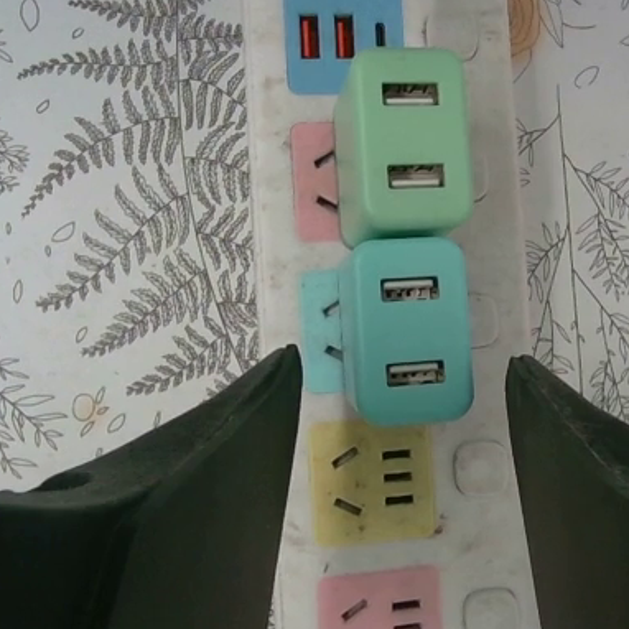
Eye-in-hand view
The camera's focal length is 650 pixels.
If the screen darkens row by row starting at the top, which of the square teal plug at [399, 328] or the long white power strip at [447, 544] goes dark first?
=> The square teal plug
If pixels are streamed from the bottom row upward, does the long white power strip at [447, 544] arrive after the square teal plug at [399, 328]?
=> No
